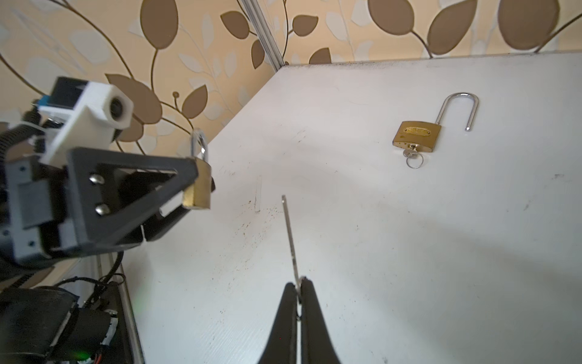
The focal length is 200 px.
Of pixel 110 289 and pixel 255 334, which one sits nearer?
pixel 255 334

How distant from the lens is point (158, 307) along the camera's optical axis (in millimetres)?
349

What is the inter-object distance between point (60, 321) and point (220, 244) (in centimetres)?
22.0

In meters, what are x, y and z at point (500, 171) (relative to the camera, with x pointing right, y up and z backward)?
(0.251, 0.006, -0.253)

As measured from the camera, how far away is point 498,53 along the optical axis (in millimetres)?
381

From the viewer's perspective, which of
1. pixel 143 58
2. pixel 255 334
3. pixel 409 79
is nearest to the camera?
pixel 255 334

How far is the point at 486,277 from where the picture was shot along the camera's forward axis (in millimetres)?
204

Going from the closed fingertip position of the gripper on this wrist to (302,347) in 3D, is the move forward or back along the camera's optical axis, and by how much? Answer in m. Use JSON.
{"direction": "back", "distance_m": 0.031}

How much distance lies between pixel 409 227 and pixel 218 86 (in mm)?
667

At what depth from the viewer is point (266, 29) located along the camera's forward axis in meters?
0.696

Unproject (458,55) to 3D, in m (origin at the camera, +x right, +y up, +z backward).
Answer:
(0.330, 0.235, -0.421)

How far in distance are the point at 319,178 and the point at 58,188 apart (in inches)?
11.98

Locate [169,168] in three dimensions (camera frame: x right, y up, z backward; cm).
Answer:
(-10.1, 0.6, -15.9)

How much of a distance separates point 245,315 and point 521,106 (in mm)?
477

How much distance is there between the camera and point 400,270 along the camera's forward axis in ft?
0.777

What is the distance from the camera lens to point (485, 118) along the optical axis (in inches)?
11.91

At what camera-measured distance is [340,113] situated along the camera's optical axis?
448 mm

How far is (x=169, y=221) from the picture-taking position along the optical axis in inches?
7.95

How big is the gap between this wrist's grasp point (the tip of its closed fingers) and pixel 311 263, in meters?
0.201

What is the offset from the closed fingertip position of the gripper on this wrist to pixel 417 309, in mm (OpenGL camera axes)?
(124, -79, -117)

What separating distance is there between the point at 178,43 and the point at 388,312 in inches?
28.68

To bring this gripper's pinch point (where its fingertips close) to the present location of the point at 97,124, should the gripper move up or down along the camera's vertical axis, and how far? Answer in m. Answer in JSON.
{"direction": "up", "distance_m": 0.095}

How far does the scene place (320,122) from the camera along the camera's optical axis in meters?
0.458

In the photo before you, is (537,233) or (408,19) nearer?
(537,233)

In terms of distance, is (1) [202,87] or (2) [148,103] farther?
(1) [202,87]

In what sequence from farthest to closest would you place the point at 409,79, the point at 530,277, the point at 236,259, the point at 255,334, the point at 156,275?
the point at 409,79 > the point at 156,275 > the point at 236,259 > the point at 255,334 > the point at 530,277

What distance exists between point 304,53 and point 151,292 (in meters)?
0.718
